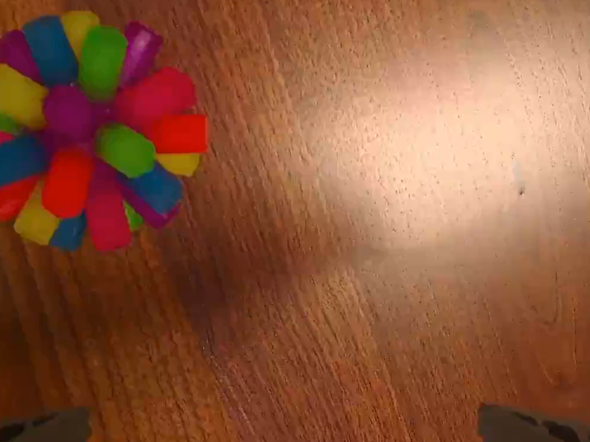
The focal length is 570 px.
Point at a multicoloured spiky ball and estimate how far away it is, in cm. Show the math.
Pixel: (86, 137)
Edge pixels: (41, 17), (126, 244)
Apparent size = sqrt((126 - 41)^2 + (244 - 17)^2) = 242 px
True size: about 6.8 cm
Distance = focal length * true size / apparent size = 570 * 6.8 / 242 = 16.0 cm
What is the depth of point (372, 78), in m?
0.210
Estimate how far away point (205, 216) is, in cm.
21.9
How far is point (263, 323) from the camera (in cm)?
22.9
